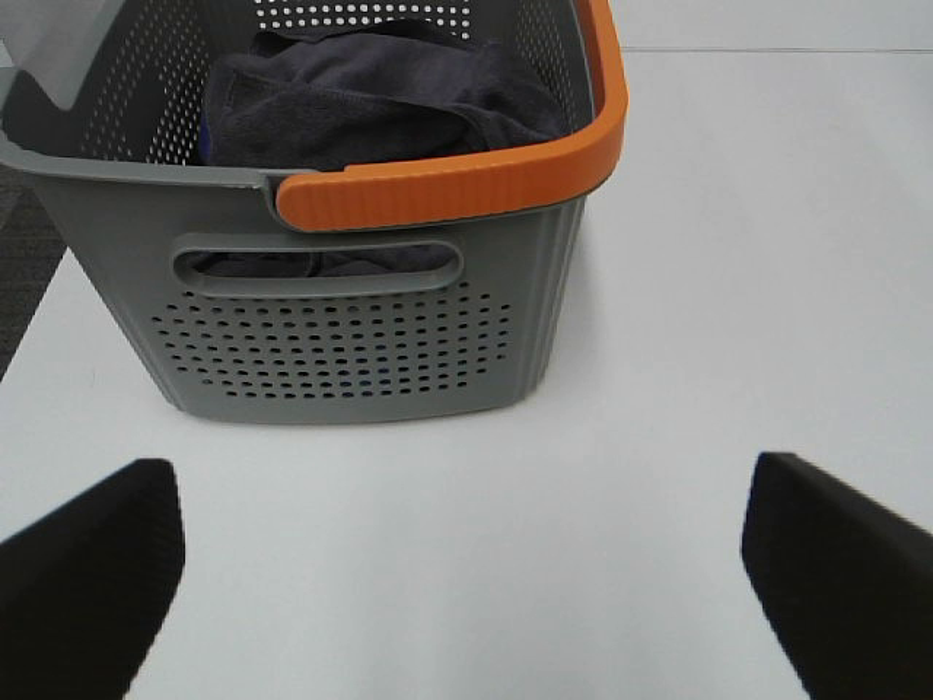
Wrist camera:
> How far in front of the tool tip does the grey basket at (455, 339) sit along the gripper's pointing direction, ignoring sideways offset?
approx. 0.224 meters
